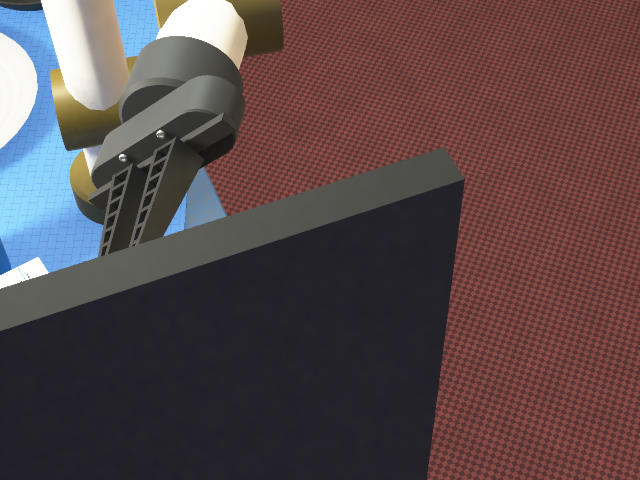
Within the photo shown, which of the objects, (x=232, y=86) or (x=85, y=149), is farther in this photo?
(x=85, y=149)

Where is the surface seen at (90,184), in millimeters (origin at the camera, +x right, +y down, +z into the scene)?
(-212, -51, 999)

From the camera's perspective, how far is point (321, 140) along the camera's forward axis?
7.682ft

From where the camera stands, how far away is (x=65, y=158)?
1.069 metres

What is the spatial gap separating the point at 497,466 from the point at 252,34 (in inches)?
51.64

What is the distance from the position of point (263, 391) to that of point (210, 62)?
8.51 inches

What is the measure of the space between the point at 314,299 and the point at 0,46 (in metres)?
0.784

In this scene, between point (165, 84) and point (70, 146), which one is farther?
point (70, 146)

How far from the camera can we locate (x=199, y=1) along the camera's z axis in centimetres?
67.5

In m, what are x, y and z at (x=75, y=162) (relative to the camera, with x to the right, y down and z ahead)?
(-0.230, -0.073, 1.017)

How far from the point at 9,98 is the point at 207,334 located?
72.3 cm

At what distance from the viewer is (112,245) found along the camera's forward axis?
58.6 centimetres

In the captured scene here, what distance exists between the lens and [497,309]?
2053mm

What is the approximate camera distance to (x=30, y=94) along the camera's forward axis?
1.095m

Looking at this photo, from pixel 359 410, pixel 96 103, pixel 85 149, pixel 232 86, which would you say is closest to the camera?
pixel 359 410

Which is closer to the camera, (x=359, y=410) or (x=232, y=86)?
(x=359, y=410)

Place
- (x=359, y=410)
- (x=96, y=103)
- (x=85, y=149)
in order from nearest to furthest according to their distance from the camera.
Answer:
1. (x=359, y=410)
2. (x=96, y=103)
3. (x=85, y=149)

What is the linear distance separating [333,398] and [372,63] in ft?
6.588

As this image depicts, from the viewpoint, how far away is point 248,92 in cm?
244.0

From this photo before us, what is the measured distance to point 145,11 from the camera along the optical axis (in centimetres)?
120.9

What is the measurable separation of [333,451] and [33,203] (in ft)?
1.784

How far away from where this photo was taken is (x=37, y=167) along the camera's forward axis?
3.485 ft

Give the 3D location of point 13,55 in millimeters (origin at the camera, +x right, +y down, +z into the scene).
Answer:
(-322, -194, 1136)
